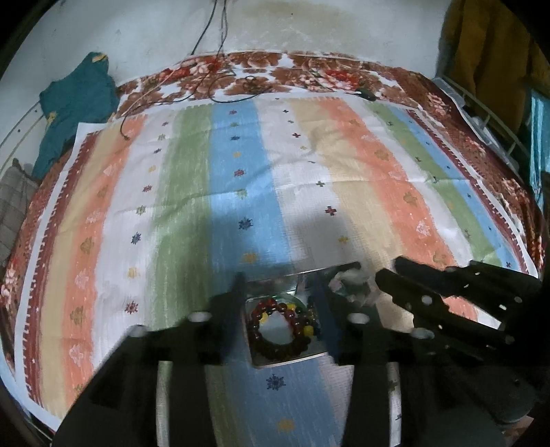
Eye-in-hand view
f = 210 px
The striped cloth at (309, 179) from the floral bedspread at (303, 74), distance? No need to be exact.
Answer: 57 cm
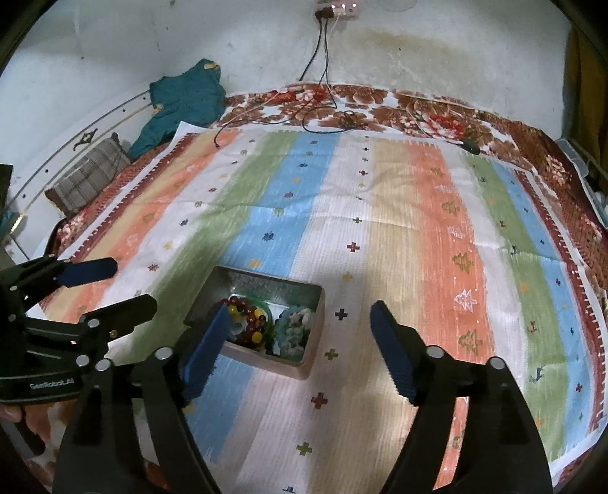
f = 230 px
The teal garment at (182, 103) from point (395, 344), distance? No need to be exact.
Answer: 110 cm
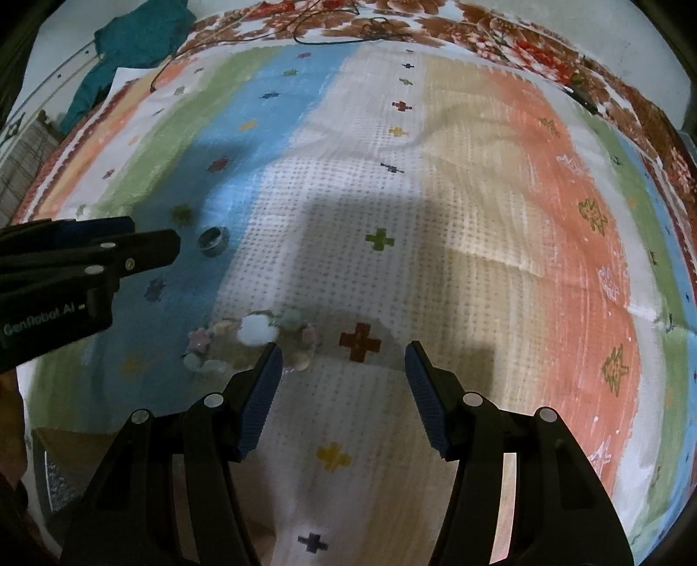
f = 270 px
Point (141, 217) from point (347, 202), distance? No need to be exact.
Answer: 18 cm
